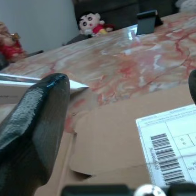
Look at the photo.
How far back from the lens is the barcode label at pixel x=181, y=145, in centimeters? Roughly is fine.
16 cm

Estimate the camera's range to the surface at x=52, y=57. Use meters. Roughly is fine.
0.76 m

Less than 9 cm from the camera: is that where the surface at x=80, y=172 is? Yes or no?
no

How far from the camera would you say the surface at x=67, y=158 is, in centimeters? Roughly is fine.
21 cm

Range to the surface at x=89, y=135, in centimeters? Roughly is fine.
22 cm

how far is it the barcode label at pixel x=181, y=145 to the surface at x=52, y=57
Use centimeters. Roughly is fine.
68 cm

